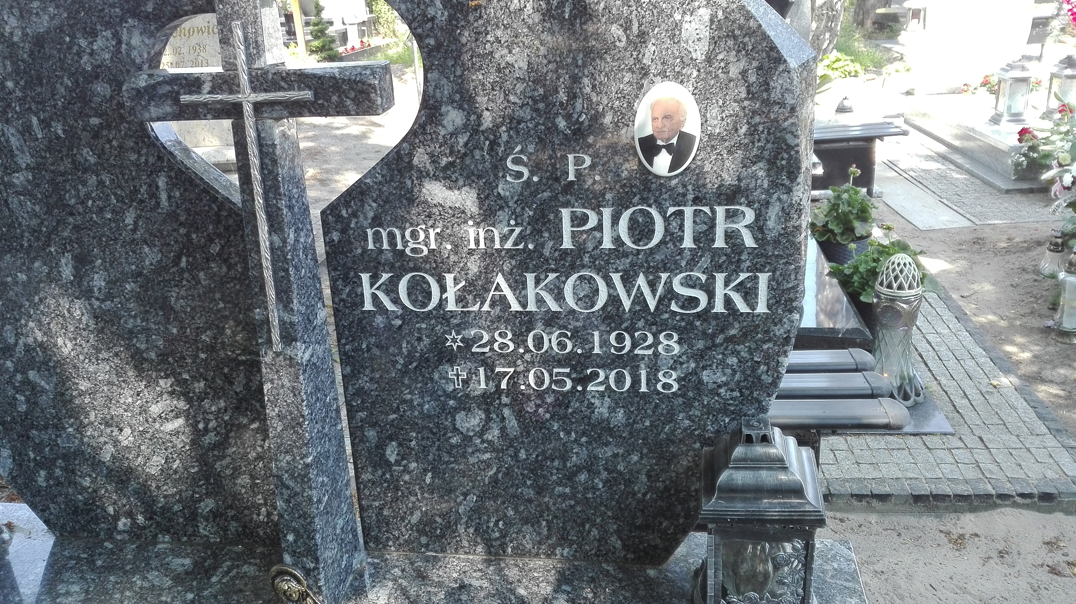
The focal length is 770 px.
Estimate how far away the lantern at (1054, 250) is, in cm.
311.1
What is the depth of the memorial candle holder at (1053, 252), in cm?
311.1
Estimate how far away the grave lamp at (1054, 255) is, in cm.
311.1
